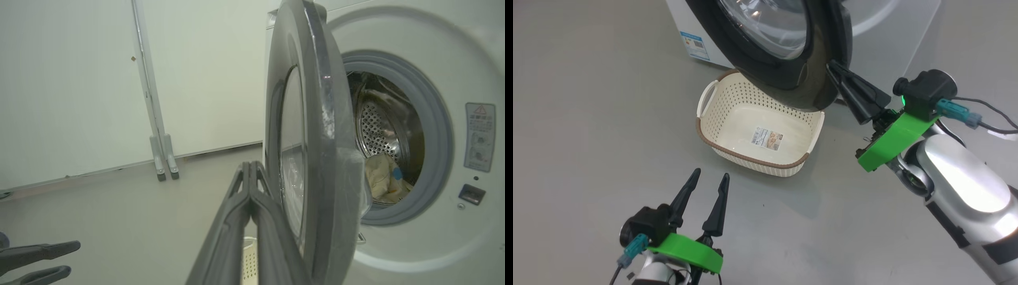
**How far does the spot at pixel (182, 208) lie from the point of view of this shot, in centimetres?**
90.7 centimeters

**Report the point-to-point distance between the spot at pixel (159, 181) and the upright stand at (162, 157). Report lengths in centimetres.**
25.3 centimeters

**How much distance lies between the spot at pixel (182, 208) and the spot at pixel (73, 97), point to point, in centimetres?**
83.9 centimeters

**If you stretched a string from the spot at pixel (60, 122) straight to the spot at pixel (139, 130), how long would it be, in centimetres?**
38.3 centimeters

